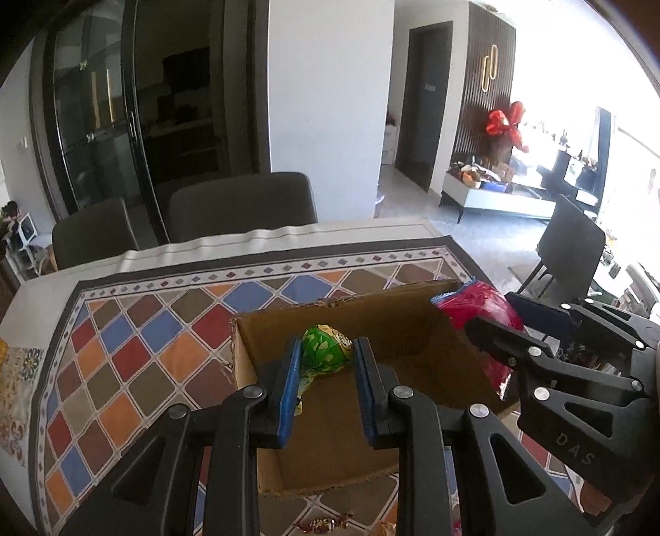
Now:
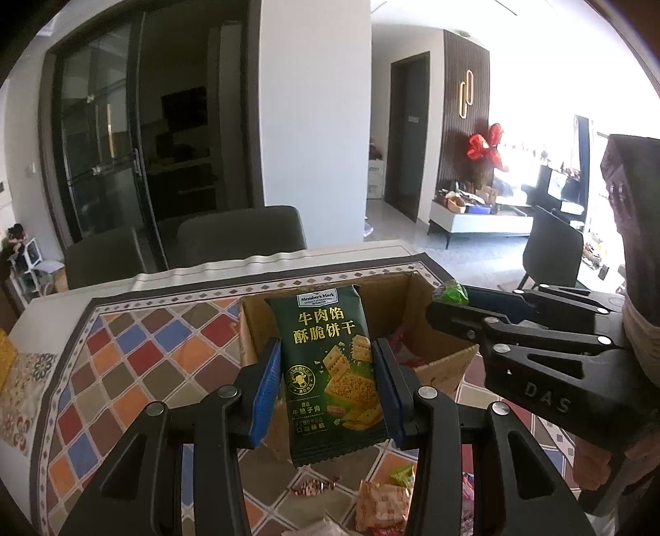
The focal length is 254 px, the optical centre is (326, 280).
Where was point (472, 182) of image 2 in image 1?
[489, 158]
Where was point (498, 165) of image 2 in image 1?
[518, 144]
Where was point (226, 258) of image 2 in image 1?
[224, 231]
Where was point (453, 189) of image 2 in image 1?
[469, 162]
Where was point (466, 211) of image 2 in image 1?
[481, 187]
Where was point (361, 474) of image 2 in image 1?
[375, 512]
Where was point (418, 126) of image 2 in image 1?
[435, 95]
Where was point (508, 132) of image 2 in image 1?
[529, 111]
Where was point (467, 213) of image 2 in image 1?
[482, 189]
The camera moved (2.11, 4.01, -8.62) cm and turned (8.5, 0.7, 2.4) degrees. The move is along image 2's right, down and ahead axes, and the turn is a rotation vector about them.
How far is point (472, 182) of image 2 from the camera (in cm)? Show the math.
In image 1: (489, 158)
Lens distortion: too large to triangulate
Depth by eye ≈ 232.9 cm
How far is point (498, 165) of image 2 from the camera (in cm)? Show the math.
In image 1: (518, 144)
Lens distortion: too large to triangulate
Depth by eye ≈ 197.6 cm
